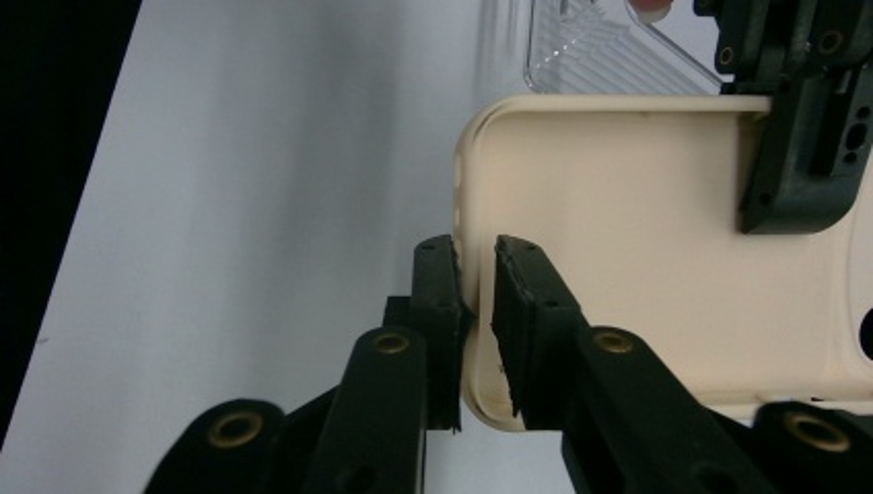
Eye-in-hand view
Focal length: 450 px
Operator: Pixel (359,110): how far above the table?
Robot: 0.000 m.
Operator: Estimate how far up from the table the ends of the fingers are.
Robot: 0.088 m.
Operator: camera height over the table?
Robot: 0.178 m.
